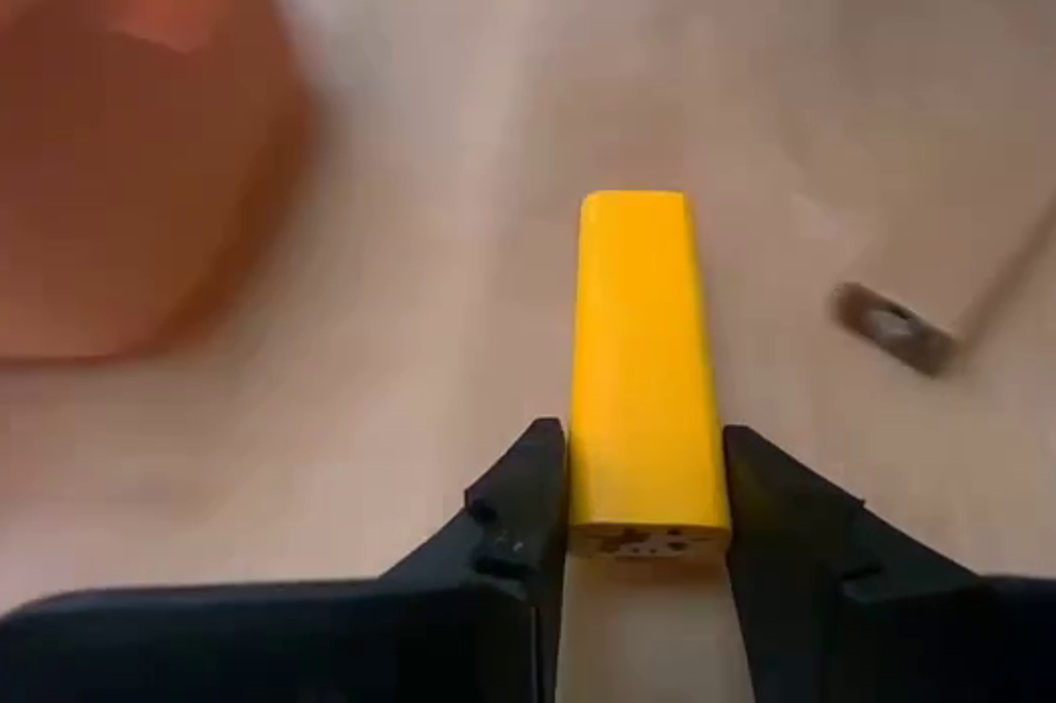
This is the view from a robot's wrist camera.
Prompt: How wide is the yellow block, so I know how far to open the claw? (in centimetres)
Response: 2.2 cm

